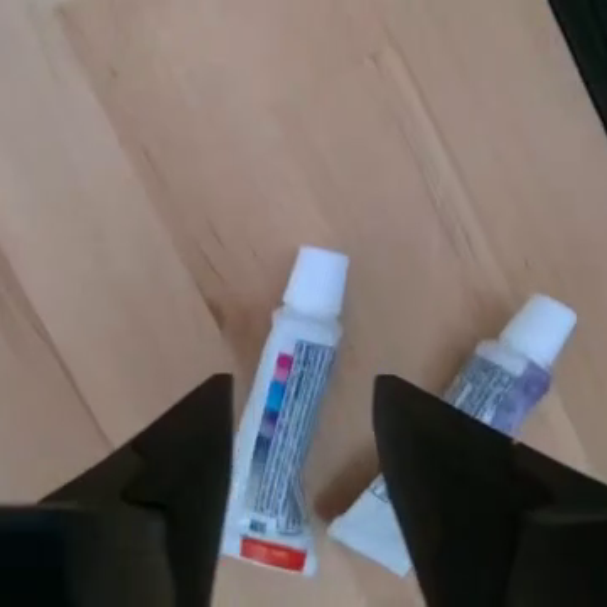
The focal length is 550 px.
> Gripper pointing at the paler tube @ (503, 385) with under 40 mm of offset from its axis? (Y/N)
N
> What's the depth to the paler tube @ (503, 385) (millimeters)? Roughly is fine. Digits only.
158
